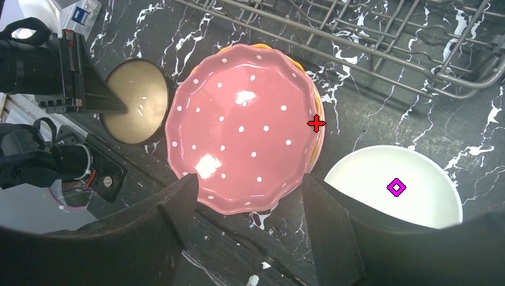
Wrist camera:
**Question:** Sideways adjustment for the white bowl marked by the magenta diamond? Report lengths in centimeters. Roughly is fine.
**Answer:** It comes to 13 cm to the right.

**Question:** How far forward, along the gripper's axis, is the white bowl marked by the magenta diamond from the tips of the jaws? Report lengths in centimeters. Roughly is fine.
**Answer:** Still 4 cm.

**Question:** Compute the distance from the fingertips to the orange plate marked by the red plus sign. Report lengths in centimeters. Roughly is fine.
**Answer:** About 14 cm from the orange plate marked by the red plus sign.

